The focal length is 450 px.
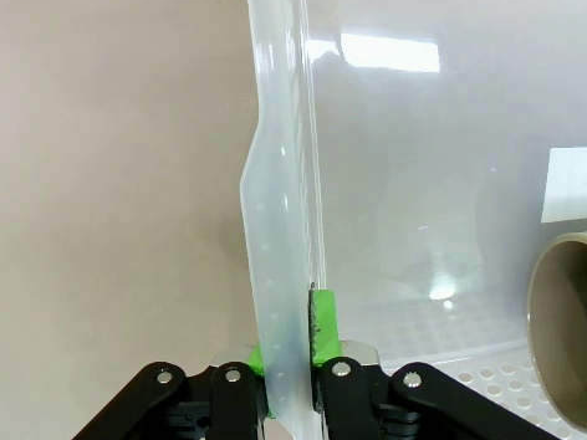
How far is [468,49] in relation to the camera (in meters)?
0.18

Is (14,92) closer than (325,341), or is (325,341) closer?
(325,341)

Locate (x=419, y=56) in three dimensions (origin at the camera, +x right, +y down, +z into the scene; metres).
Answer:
(0.056, -0.072, 0.185)

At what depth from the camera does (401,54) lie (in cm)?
18.4

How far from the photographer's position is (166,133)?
0.20m

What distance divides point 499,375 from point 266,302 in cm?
18.3

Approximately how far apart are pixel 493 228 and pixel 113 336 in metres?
0.22

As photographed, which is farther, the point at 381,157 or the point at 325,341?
the point at 381,157

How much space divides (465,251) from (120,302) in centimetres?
19.1

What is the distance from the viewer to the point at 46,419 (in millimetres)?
297

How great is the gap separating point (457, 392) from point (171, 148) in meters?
0.16

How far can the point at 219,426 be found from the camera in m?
0.09

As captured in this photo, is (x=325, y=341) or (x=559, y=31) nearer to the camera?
(x=325, y=341)

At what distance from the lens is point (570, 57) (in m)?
0.18

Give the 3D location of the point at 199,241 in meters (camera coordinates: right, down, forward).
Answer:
(-0.047, 0.011, 0.223)

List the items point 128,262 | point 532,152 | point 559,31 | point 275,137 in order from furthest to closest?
point 128,262
point 532,152
point 559,31
point 275,137

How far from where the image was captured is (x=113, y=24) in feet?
0.60

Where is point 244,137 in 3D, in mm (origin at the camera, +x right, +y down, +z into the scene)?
(-22, -37, 200)

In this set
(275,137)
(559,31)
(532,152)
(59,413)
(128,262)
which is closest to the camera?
(275,137)

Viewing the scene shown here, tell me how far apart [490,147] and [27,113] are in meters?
0.24

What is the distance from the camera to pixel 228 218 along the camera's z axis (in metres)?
0.22

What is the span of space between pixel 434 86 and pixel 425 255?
8.4cm

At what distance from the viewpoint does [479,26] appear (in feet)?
0.58
